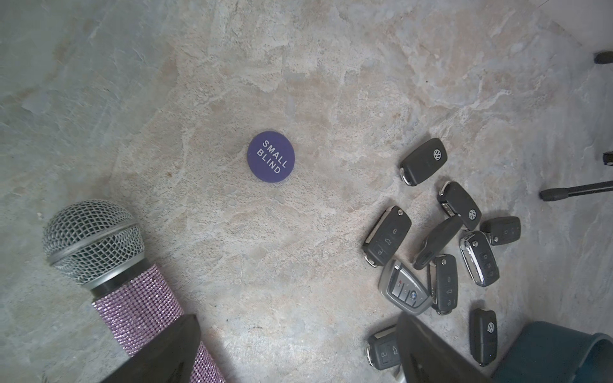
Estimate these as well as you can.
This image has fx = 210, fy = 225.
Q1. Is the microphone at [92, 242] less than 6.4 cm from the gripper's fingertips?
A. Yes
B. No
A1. B.

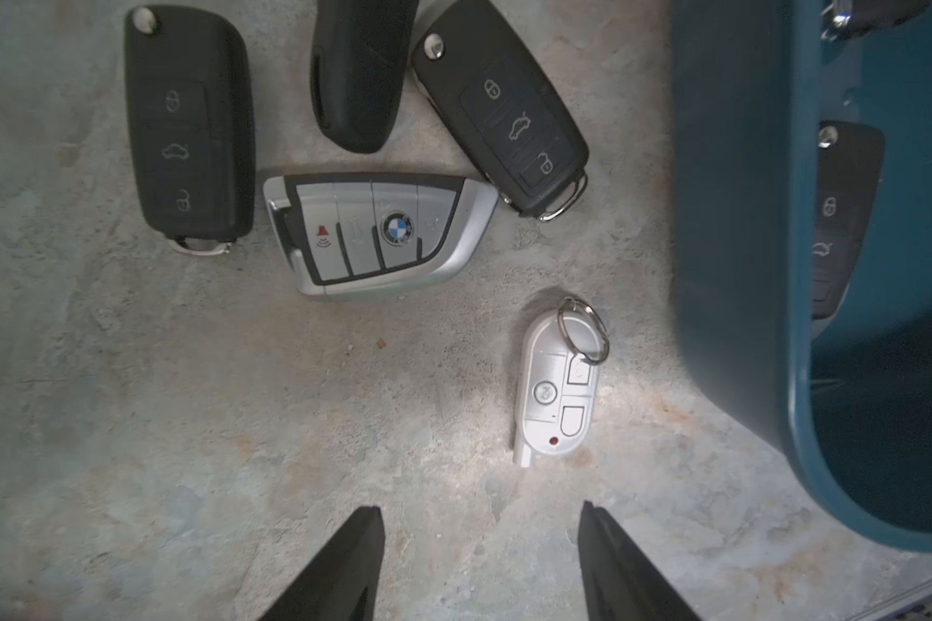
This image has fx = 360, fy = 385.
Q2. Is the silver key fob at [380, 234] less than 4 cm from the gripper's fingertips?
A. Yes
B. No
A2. B.

